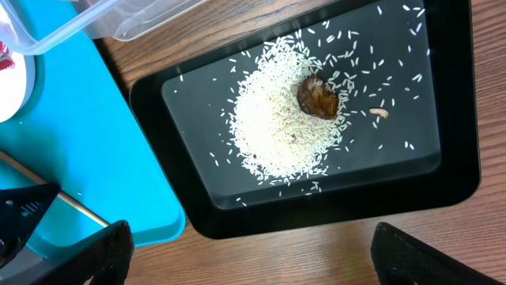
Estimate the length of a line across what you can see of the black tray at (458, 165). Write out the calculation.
Actual size ≈ 27.8 cm
Opposite edges: (147, 139), (474, 91)
Apparent size = √((474 - 147)² + (139 - 91)²) = 331 px
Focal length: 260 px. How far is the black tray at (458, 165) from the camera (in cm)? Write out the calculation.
Depth = focal length · actual size / apparent size = 260 · 27.8 / 331 = 21.8 cm
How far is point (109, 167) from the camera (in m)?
0.325
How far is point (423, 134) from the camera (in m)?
0.236
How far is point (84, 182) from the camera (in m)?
0.343
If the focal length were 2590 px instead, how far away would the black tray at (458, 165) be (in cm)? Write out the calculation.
Depth = focal length · actual size / apparent size = 2590 · 27.8 / 331 = 217.5 cm
